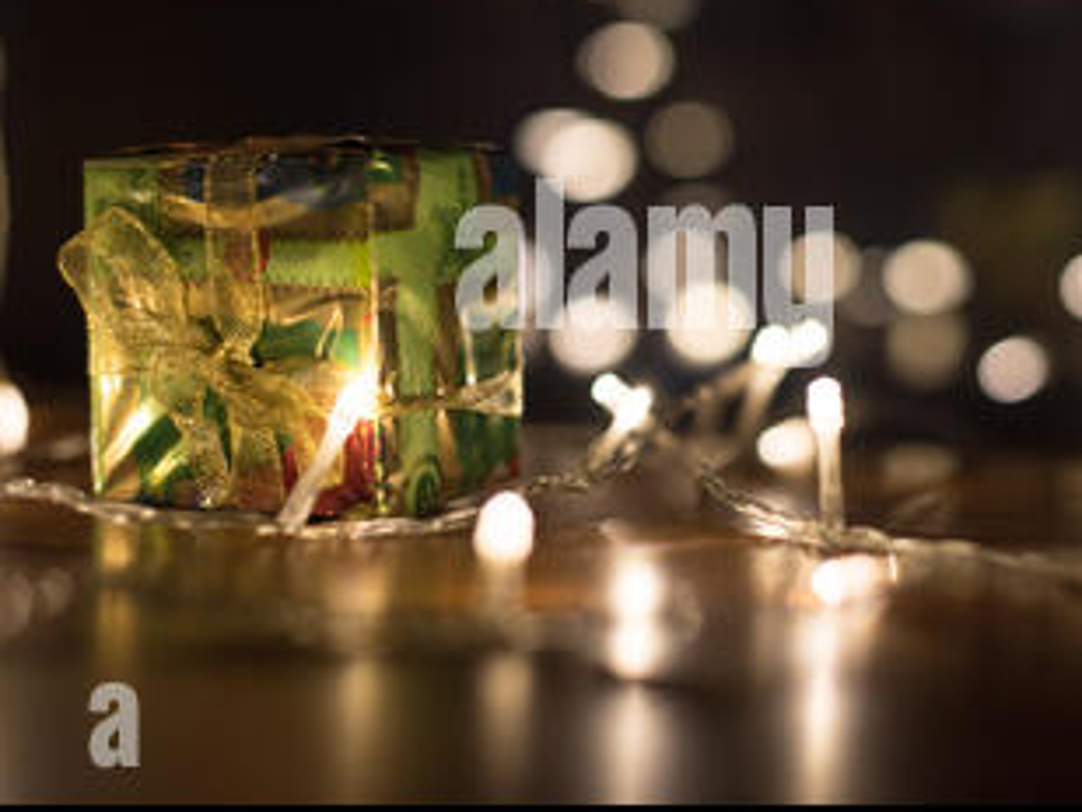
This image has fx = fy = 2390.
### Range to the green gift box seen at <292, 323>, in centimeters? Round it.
Estimated at 31 centimeters.

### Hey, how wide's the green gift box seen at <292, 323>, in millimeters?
Something like 60 millimeters.

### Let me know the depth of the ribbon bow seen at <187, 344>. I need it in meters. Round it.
About 0.31 meters from the camera.

